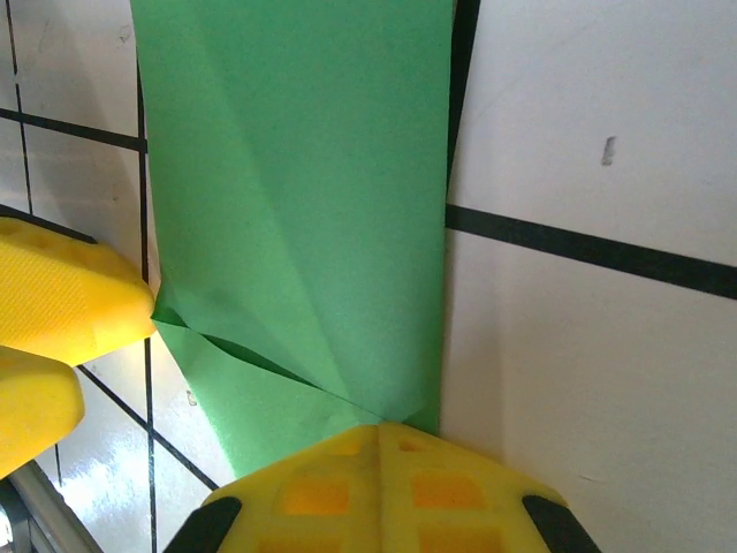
In the depth comparison of the spot at pixel (38, 107) and the spot at pixel (453, 271), the closer one is the spot at pixel (453, 271).
The spot at pixel (529, 131) lies at roughly 6.7 centimetres from the camera.
The camera's distance to the spot at pixel (218, 151) comes out to 11.2 centimetres.
Between the spot at pixel (715, 515) and the spot at pixel (432, 423), the one closer to the camera is the spot at pixel (715, 515).
The depth of the spot at pixel (226, 138) is 10.9 centimetres.
In the real scene, the spot at pixel (432, 423) and the spot at pixel (218, 151) are separated by 8.1 centimetres, point to point.
